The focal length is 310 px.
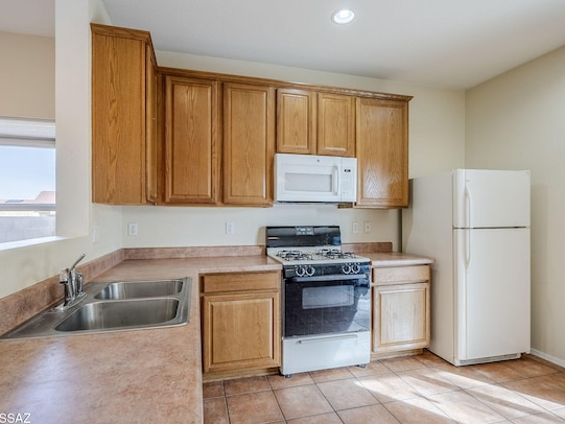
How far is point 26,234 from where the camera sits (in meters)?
2.56

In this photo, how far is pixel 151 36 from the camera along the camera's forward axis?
238 cm

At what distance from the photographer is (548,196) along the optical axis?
265 cm

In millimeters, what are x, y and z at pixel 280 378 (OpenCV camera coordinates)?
(-17, 1268, 2309)

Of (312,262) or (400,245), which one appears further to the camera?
(400,245)

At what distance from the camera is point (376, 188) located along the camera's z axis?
2862 mm

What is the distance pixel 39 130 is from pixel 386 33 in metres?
2.94

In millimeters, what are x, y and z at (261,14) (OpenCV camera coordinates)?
(-145, -1362, 2122)

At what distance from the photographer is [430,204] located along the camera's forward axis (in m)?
2.76

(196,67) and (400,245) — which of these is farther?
(400,245)

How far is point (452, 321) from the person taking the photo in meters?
2.52

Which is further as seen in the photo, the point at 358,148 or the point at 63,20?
the point at 358,148

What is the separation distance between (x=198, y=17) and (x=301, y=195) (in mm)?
1505

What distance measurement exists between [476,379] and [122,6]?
12.0 feet

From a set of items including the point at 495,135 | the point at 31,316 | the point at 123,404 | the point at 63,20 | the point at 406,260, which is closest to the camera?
the point at 123,404

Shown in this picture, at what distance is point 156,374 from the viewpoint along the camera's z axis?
0.74 meters

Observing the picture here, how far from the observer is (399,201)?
115 inches

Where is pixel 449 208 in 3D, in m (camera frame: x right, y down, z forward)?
(1.36, -0.03, 2.53)

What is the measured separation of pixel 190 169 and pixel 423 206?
2088mm

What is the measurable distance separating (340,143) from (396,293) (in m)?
1.38

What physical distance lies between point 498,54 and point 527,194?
1218mm

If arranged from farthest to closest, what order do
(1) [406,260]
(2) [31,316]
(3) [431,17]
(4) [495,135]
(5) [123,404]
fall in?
(4) [495,135] → (1) [406,260] → (3) [431,17] → (2) [31,316] → (5) [123,404]

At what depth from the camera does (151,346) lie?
2.95 feet
